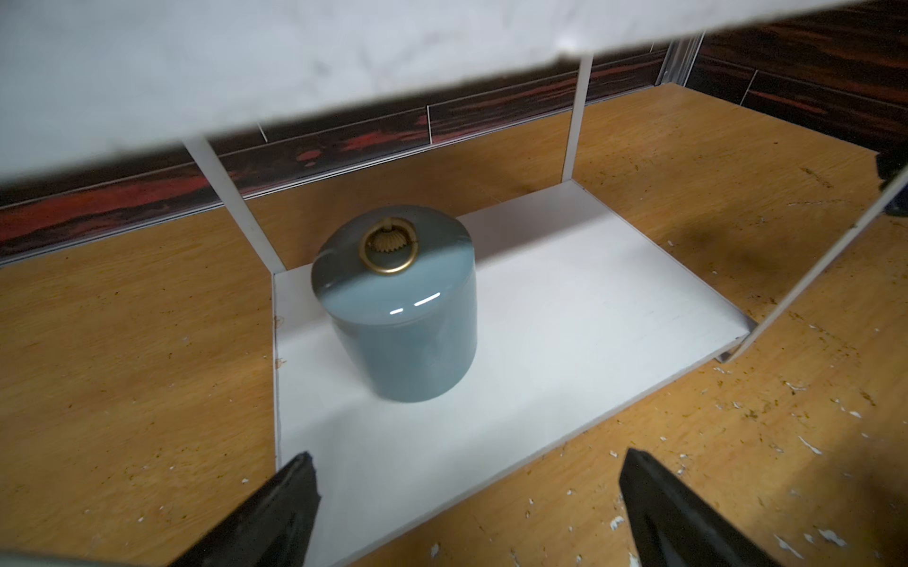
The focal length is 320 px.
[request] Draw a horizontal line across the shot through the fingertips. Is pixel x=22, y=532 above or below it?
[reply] below
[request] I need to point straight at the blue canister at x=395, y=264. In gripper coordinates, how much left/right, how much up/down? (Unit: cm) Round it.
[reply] left 3 centimetres and up 4 centimetres
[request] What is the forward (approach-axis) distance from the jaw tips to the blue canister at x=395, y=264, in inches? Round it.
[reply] 2 inches
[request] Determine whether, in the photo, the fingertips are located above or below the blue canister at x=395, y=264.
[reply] below
